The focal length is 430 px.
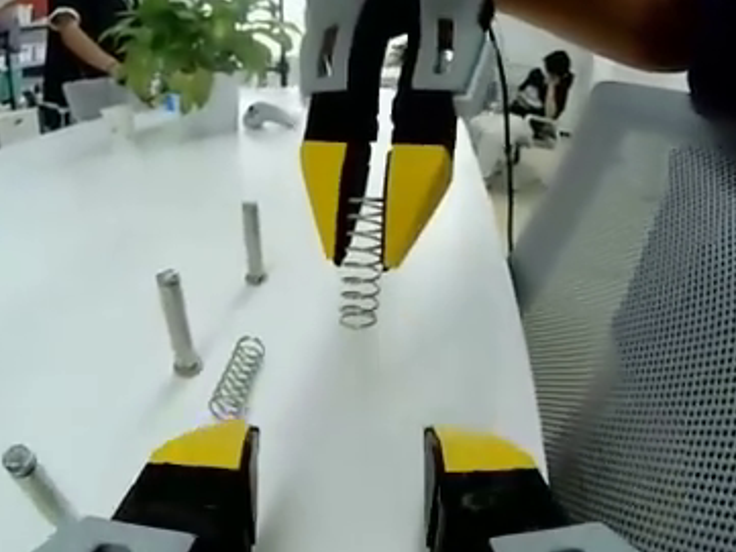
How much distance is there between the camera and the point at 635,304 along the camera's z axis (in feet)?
0.643

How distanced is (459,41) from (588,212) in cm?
17.1

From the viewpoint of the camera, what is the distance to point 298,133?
2.689 ft

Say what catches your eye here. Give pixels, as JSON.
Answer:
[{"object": "grey mesh chair", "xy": [726, 337]}]

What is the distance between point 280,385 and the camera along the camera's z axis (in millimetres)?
212

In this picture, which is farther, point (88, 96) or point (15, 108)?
point (15, 108)

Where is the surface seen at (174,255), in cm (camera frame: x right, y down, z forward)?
(-16.0, -1.4, 33.1)

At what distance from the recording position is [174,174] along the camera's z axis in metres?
0.549

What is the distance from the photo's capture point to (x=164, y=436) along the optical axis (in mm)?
172

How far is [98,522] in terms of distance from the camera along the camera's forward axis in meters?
0.058

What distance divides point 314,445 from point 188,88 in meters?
0.734

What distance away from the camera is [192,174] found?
1.806 feet

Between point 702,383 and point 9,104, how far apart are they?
4.085m

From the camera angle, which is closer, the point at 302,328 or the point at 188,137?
the point at 302,328

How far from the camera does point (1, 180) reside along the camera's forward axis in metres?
0.544

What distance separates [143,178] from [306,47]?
47.2cm

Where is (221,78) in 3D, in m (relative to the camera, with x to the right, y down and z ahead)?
(-0.290, -0.385, 0.749)

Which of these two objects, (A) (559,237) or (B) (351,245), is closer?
(B) (351,245)
